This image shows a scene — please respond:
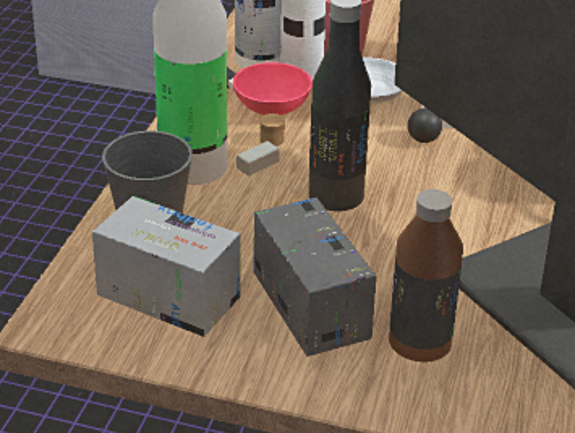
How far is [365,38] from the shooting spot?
61.56 inches

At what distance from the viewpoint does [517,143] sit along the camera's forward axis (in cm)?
119.0

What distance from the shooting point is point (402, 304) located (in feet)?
3.605

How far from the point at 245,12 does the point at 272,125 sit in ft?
0.618

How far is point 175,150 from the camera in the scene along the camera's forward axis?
4.149 ft

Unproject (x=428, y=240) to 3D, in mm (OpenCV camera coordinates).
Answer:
(119, 20, 1058)

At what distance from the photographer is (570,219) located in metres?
1.116

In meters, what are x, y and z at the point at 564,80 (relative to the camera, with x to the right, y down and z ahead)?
(0.247, -0.121, 1.104)

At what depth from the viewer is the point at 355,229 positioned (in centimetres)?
128.3

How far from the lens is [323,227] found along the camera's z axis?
1159 mm

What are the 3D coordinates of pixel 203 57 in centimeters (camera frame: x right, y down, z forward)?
(-8.6, -16.1, 125.2)

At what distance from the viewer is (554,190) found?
1.165 m

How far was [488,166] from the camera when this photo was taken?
4.538 feet
